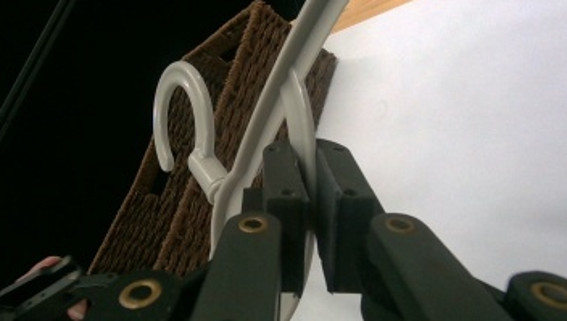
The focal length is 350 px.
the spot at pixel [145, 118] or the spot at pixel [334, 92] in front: The spot at pixel [334, 92].
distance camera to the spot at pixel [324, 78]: 16.3 inches.
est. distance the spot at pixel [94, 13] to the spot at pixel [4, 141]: 19.3 inches.
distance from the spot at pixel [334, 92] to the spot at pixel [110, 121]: 39.6 inches.
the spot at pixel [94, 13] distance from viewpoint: 43.2 inches.
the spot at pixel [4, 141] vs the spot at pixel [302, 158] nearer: The spot at pixel [302, 158].
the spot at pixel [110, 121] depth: 46.2 inches.
